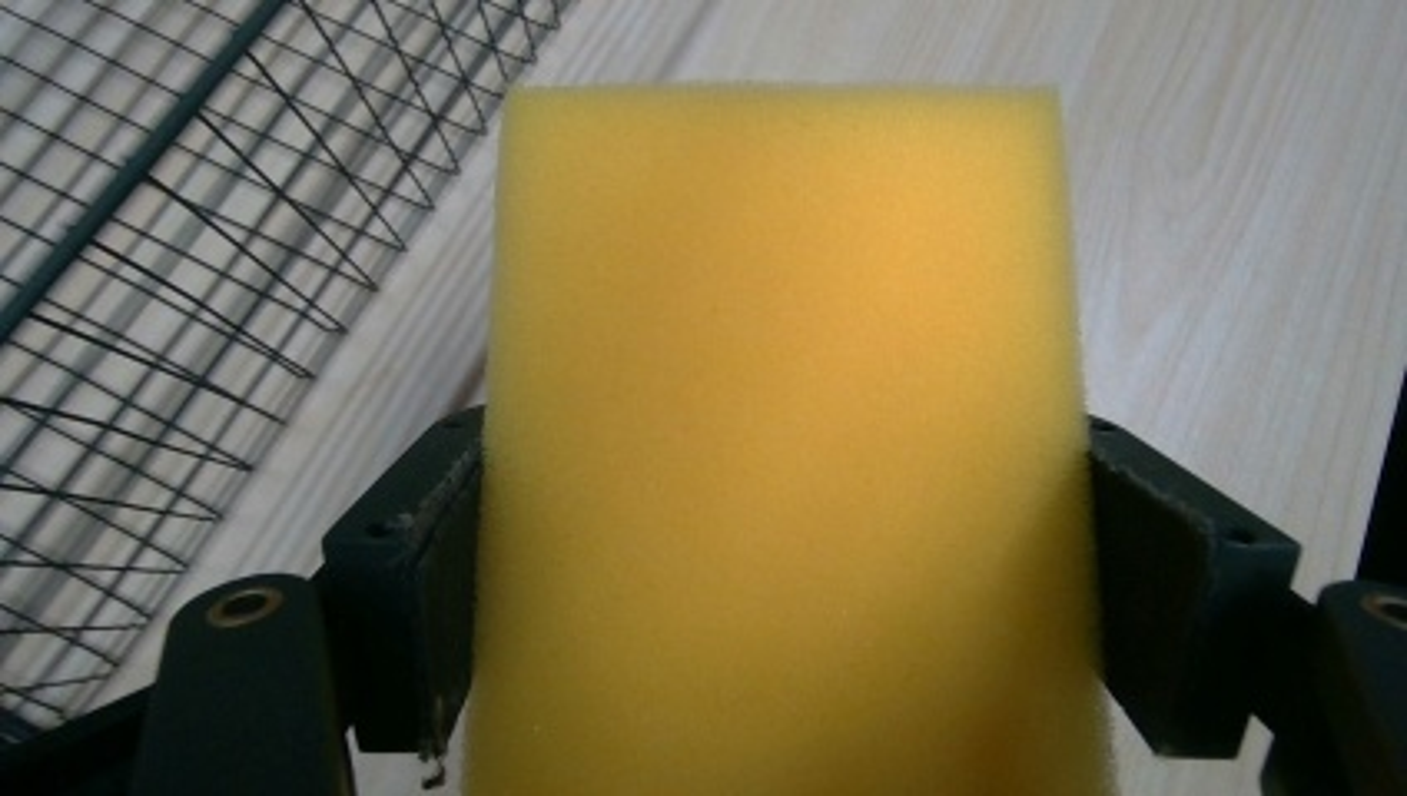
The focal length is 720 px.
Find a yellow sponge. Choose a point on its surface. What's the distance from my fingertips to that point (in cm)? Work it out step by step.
Where the fingertips would meet: pixel (765, 446), depth: about 11.4 cm
Yellow sponge: pixel (781, 449), depth: about 7.7 cm
Ahead = object depth - fingertip depth = 7.7 - 11.4 = -3.7 cm
Right of the fingertips: about -0.1 cm
Down from the fingertips: about -0.2 cm
Straight-line distance = sqrt(ahead^2 + right^2 + down^2) = sqrt((-3.7)^2 + (-0.1)^2 + (-0.2)^2) = 3.7 cm
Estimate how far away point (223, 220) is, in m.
0.19
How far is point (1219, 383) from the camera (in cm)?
18.8
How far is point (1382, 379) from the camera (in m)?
0.19
